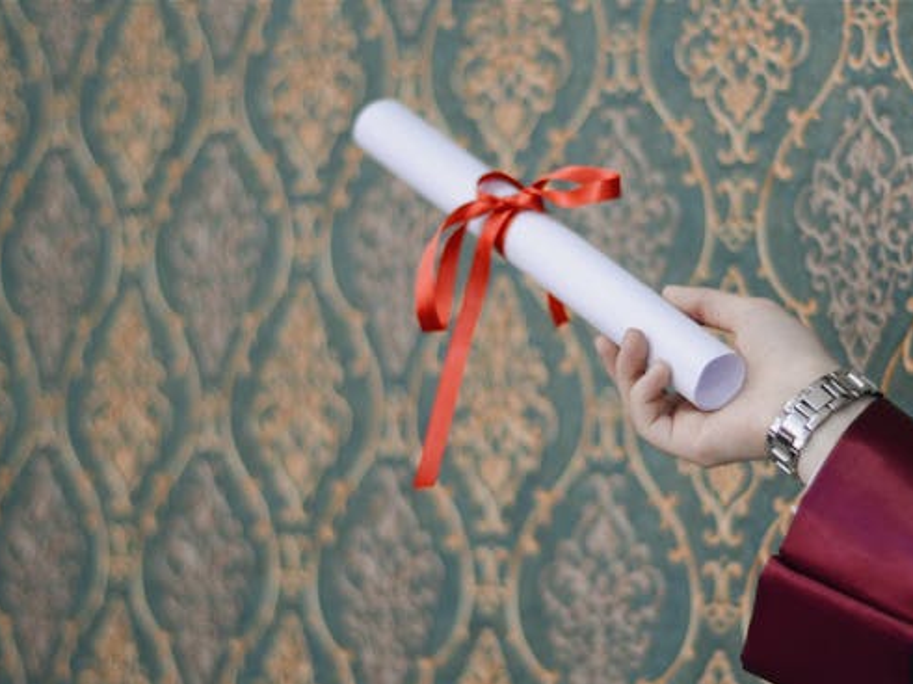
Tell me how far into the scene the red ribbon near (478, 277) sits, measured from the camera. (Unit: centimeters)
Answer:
117 centimeters
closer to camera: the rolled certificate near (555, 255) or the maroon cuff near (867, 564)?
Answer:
the maroon cuff
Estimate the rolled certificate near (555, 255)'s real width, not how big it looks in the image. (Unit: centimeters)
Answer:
3 centimeters
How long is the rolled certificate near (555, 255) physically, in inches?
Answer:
11 inches
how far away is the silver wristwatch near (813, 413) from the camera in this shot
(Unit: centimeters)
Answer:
102 centimeters
